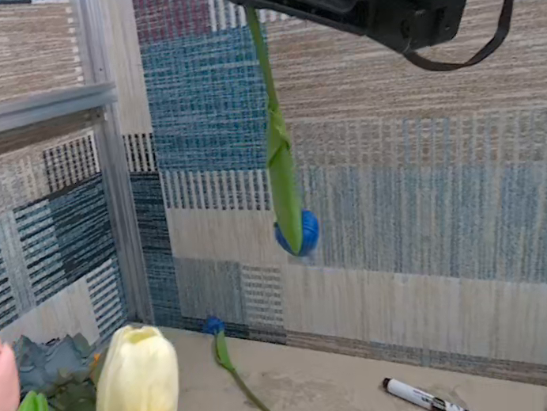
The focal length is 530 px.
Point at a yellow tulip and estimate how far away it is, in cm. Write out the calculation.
Pixel: (141, 379)
Edge pixels: (98, 383), (178, 390)
Apparent size = sqrt((178 - 98)**2 + (390 - 383)**2) = 80 px
Physical size ~ 3.1 cm
Distance = focal length * physical size / apparent size = 530 * 3.1 / 80 = 20.5 cm
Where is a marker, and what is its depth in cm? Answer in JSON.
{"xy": [447, 409], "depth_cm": 61.3}
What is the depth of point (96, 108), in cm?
85.4
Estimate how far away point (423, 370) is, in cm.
70.5
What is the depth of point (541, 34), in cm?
57.4
